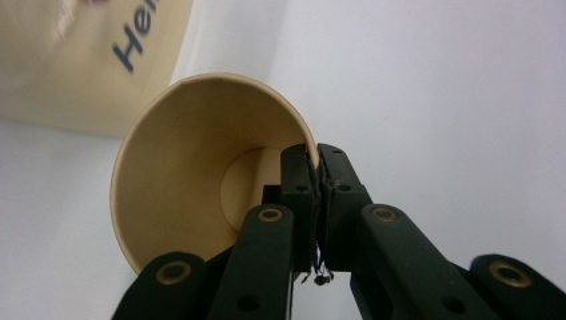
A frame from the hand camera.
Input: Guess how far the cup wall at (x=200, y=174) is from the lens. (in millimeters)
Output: 162 millimeters
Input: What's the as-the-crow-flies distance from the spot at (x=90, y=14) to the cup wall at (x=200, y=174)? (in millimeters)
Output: 90 millimeters
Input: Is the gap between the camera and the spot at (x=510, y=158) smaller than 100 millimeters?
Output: nope
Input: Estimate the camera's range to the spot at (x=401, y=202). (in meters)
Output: 0.178 meters
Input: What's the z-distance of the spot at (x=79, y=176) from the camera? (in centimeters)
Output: 19.9 centimeters
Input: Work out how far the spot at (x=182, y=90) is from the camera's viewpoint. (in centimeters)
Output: 9.9 centimeters
